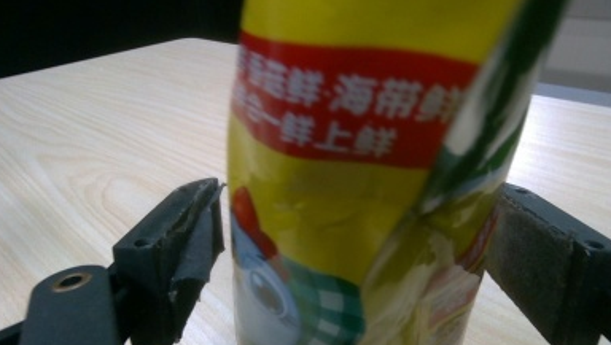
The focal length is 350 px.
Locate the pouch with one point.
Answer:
(360, 143)

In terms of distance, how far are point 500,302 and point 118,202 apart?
0.222 m

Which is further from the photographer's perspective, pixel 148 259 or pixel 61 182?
pixel 61 182

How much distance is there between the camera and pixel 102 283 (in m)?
0.060

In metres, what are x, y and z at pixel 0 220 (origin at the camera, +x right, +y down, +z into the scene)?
(-0.188, 0.030, 0.217)

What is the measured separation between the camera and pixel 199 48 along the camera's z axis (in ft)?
1.794

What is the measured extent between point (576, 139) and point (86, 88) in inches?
19.81

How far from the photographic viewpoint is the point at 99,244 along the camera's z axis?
0.193 m

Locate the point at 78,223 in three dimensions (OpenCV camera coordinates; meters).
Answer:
(-0.136, 0.030, 0.209)

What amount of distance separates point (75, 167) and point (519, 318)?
0.978 ft

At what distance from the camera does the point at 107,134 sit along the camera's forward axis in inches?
12.23

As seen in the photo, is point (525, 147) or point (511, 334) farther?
point (525, 147)

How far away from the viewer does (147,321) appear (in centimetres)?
6.7

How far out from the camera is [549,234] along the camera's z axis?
2.67 inches

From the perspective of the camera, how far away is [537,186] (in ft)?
0.691

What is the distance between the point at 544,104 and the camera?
1.007 ft

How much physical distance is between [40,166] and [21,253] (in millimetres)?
107
